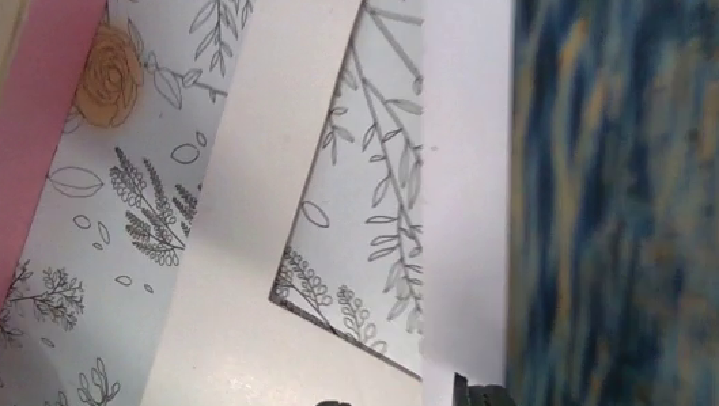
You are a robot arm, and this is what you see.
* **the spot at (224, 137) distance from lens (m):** 0.139
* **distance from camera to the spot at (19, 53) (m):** 0.144
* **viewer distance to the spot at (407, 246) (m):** 0.119
